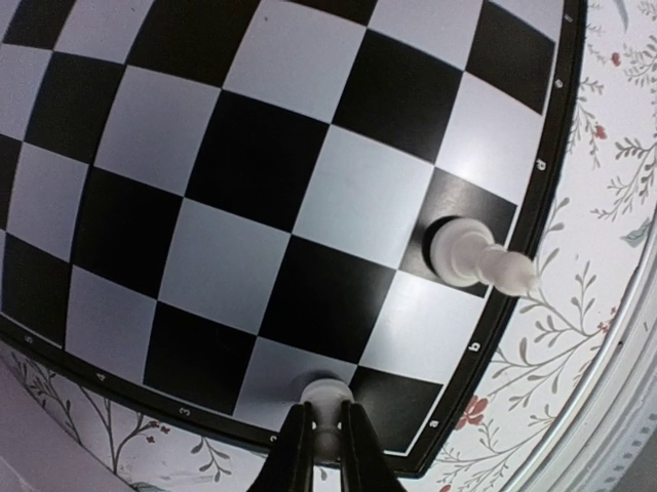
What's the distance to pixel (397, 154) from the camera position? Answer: 93 millimetres or so.
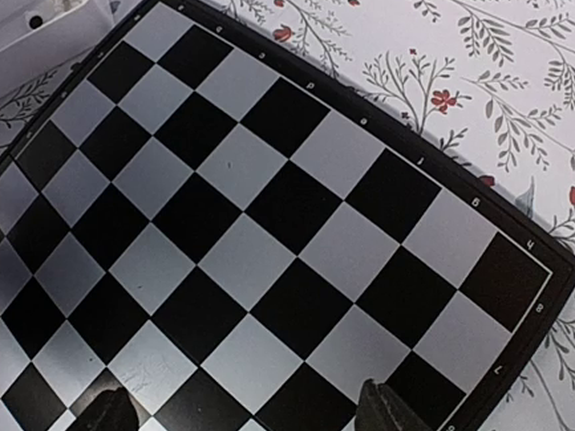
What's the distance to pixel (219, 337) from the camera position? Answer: 188 millimetres or so.
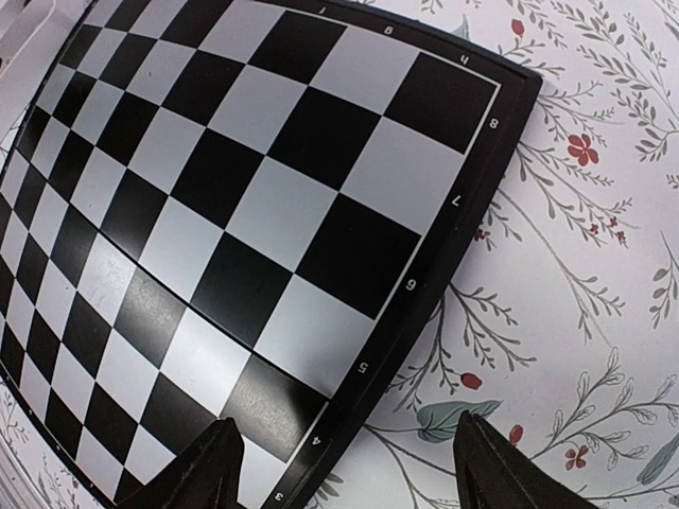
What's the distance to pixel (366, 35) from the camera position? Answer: 125 millimetres or so.
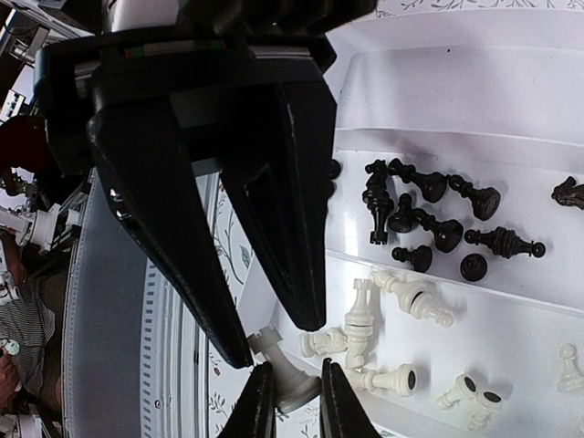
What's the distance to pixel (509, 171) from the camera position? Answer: 154 millimetres or so.
